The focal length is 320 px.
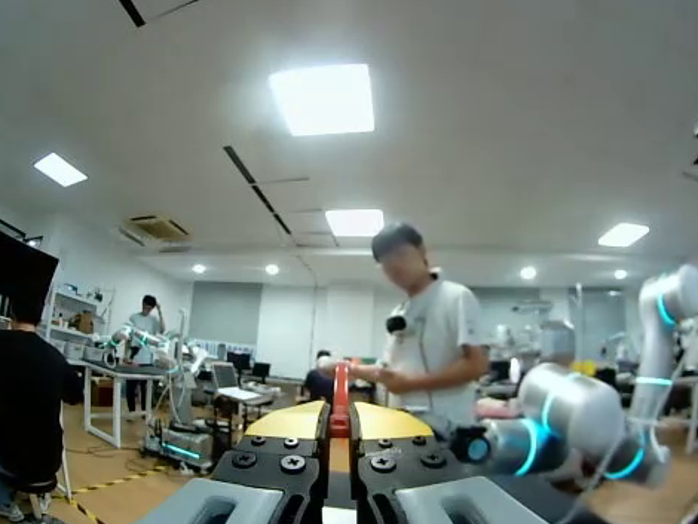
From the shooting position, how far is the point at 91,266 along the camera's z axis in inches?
142.09

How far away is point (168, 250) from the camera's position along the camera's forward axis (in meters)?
4.43

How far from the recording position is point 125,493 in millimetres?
1212

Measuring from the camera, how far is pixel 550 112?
1.73 m

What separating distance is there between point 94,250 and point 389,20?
492.0 cm

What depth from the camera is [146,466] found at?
1.75 meters

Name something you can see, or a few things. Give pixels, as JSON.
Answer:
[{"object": "red tape", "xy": [340, 383]}]

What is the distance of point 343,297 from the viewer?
5087mm

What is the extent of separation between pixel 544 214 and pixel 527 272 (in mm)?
1678

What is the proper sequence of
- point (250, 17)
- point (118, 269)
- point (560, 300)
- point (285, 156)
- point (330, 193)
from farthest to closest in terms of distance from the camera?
point (560, 300) > point (118, 269) > point (330, 193) > point (285, 156) > point (250, 17)

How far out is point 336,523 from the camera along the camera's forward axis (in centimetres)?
29.8

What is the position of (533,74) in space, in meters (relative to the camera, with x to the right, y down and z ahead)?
(1.164, -1.184, 1.468)

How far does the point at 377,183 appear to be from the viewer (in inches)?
110.54

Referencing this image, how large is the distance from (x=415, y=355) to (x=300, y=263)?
3672 mm

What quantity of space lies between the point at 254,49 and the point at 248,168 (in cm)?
127.0

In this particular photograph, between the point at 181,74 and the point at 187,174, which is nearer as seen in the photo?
the point at 181,74

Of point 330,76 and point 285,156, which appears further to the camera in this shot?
point 285,156

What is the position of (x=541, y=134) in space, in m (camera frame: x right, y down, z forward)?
(1.489, -0.997, 1.964)
